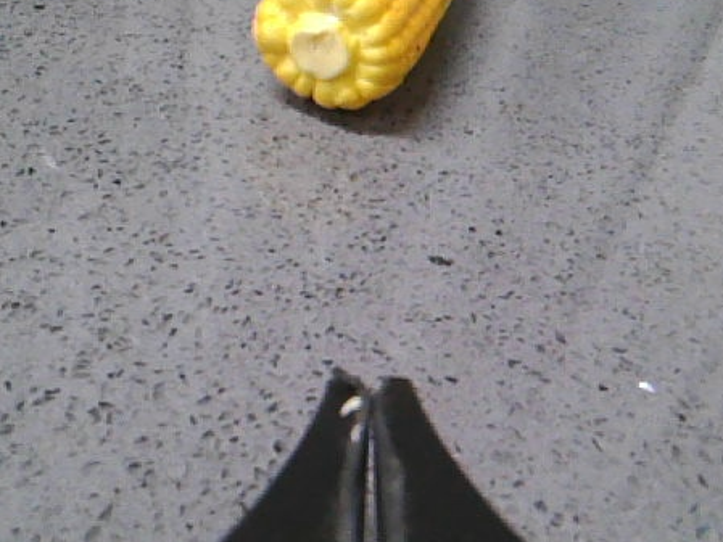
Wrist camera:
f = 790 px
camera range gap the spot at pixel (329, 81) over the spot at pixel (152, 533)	8.9 cm
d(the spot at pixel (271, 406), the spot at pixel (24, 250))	6.9 cm
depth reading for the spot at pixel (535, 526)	15.1 cm
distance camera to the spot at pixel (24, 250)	18.0 cm
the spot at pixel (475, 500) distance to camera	7.5 cm
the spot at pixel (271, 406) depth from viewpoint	16.1 cm
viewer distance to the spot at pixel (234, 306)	17.9 cm
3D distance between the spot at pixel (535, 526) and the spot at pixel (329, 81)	13.5 cm
